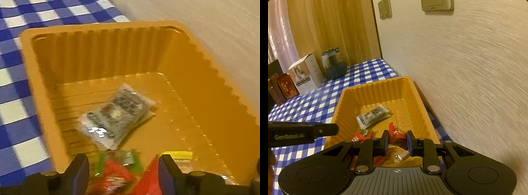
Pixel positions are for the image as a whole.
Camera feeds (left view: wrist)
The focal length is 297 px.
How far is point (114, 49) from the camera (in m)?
0.36
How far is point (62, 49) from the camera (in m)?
0.33
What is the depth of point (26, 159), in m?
0.27
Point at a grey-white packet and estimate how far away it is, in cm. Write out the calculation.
Position in the image: (117, 113)
Endpoints: (104, 104), (132, 133)
Size in pixels = sqrt((132 - 104)**2 + (133 - 104)**2) = 40 px
Actual size ~ 4.2 cm
Depth = focal length * actual size / size in pixels = 297 * 4.2 / 40 = 31.2 cm
